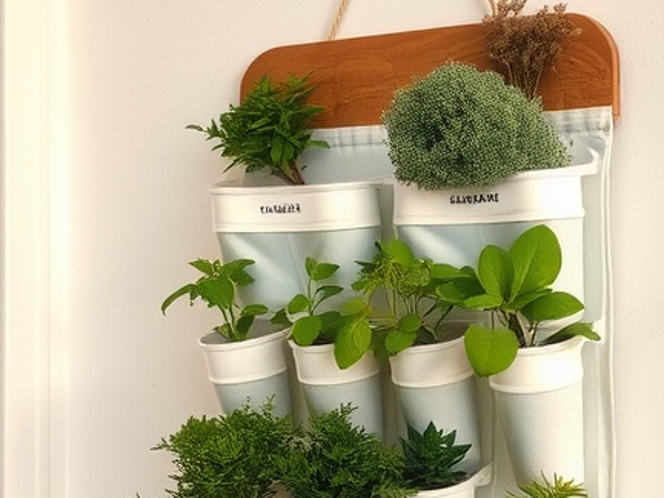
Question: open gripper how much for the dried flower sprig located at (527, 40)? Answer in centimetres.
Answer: Around 6.7 cm across.

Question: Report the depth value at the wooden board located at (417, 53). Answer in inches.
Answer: The wooden board located at (417, 53) sits about 54.6 in away.

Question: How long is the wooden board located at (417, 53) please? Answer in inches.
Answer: 13.2 in end to end.

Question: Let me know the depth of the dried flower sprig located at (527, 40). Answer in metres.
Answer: 1.313 m.

